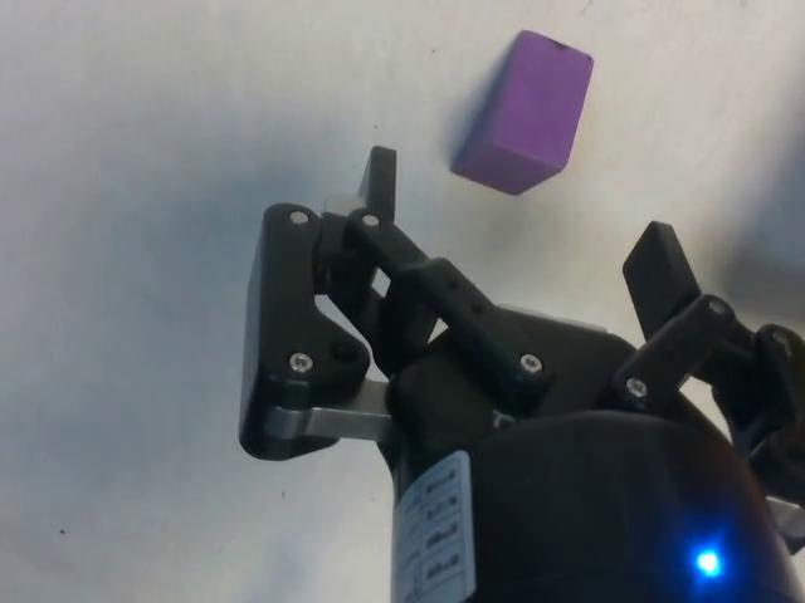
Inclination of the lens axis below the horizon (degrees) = 53
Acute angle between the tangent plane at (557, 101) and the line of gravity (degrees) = 46
